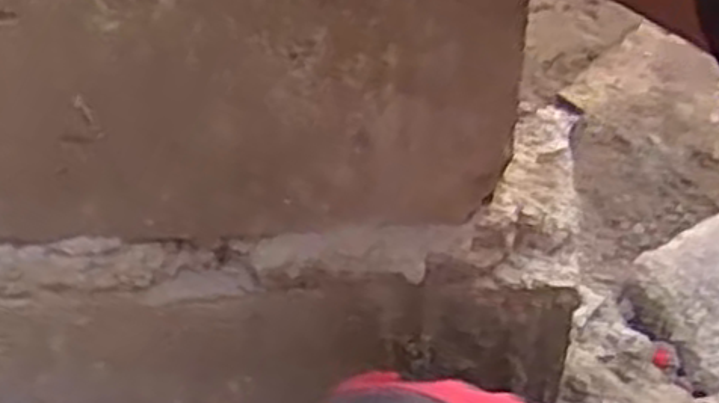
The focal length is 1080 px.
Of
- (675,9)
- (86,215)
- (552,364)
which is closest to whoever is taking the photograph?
(675,9)

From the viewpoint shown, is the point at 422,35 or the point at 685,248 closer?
the point at 422,35

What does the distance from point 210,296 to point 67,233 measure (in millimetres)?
93

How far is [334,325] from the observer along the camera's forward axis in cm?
66.5

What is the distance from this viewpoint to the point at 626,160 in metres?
1.126

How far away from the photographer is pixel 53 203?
588mm

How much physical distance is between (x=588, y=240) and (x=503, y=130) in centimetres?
53.3

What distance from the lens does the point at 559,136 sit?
68.1cm

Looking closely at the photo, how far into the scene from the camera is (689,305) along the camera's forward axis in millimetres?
949

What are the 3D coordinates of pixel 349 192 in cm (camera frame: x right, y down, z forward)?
(-0.5, -0.5, 57.4)

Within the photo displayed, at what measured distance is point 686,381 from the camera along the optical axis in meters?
0.945

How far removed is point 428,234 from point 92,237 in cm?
19.1

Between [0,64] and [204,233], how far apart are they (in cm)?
15.9

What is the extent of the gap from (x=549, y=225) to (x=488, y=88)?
0.148 metres

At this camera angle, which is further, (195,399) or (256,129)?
(195,399)

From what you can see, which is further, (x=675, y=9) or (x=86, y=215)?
(x=86, y=215)

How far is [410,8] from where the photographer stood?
468 millimetres

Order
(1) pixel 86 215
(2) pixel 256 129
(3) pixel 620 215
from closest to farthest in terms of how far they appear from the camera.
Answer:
(2) pixel 256 129 < (1) pixel 86 215 < (3) pixel 620 215

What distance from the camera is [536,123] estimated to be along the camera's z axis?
684 mm

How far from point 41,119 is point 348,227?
6.76 inches

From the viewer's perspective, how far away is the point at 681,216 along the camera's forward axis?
1.088m

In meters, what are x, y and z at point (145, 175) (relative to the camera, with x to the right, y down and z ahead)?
(-0.112, -0.013, 0.566)

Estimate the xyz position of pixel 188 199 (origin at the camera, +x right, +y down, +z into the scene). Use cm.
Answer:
(-9.3, -0.1, 58.2)
